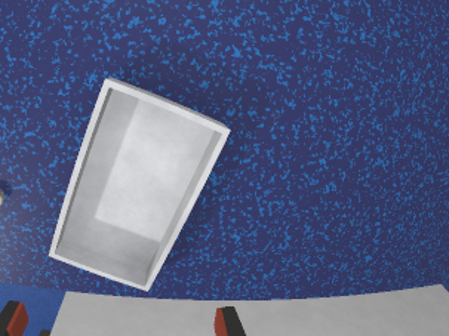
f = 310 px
[request] How far into the scene is the spot at pixel (154, 174), counting from the camera, in millimeters?
[reply] 328 millimeters
[request] How far into the scene is the tray at (134, 184), counting from the camera, in millimeters?
[reply] 327 millimeters
[request] How far into the scene is the spot at pixel (316, 150), counting from the camera, in millimeters?
[reply] 359 millimeters
